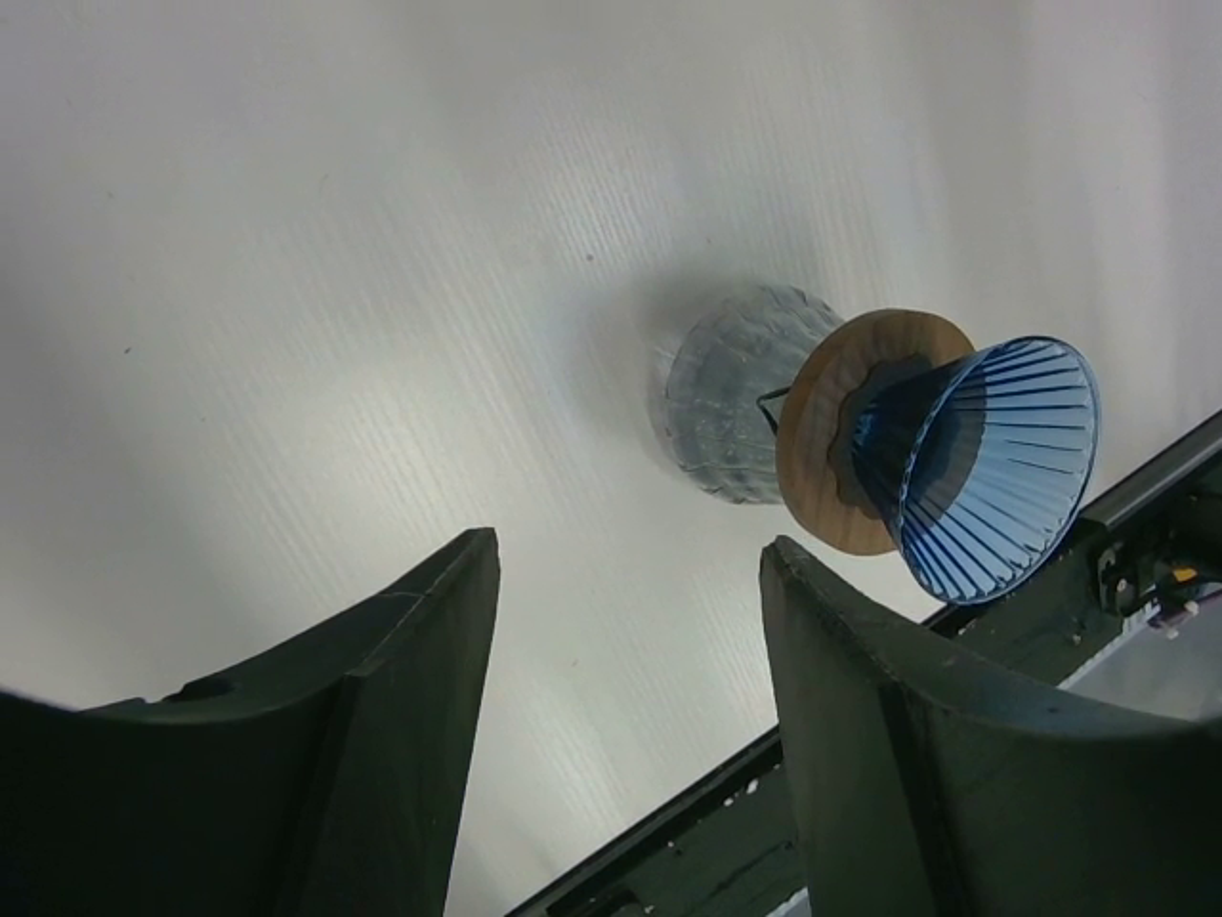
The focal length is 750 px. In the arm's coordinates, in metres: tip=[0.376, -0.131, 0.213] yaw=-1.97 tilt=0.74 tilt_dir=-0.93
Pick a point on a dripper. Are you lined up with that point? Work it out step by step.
Dripper: at (1003, 459)
Spot straight below the gripper: (441, 402)
Error right in the picture ≈ 0.194 m
Error up in the picture ≈ -0.018 m
Picture right, in the arm's axes = (cos(yaw), sin(yaw)) = (cos(-1.97), sin(-1.97)) = (-0.389, -0.921)
Picture up, in the arm's axes = (-sin(yaw), cos(yaw)) = (0.921, -0.389)
Move = error right × picture right + error up × picture up = 0.194 × (-0.389, -0.921) + (-0.018) × (0.921, -0.389) = (-0.092, -0.172) m
Goal = tip + move = (0.376, -0.131) + (-0.092, -0.172) = (0.284, -0.303) m
Distance to move = √((-0.092)² + (-0.172)²) = 0.195 m
Lined up (within 0.02 m)? 0.195 ≥ 0.02, so no
